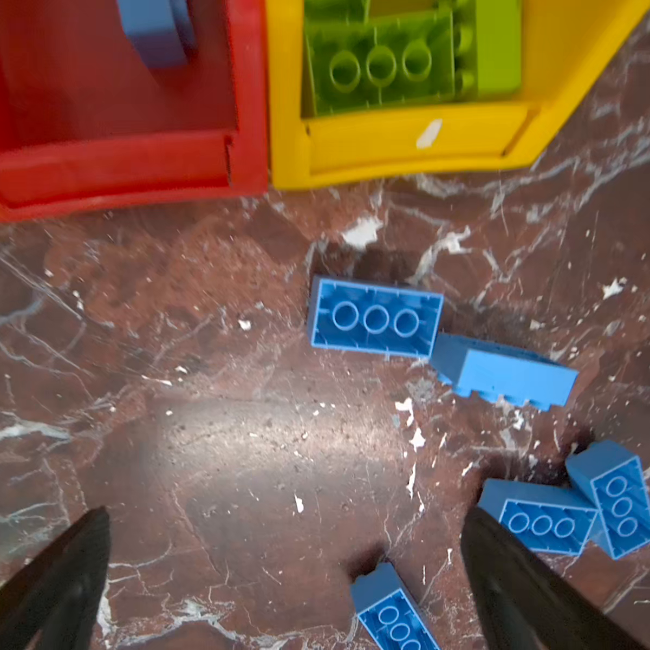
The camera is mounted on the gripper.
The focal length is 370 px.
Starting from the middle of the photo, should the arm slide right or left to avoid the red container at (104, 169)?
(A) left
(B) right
B
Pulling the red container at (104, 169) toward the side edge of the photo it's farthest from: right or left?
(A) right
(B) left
A
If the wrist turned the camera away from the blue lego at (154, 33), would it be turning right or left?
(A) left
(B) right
B
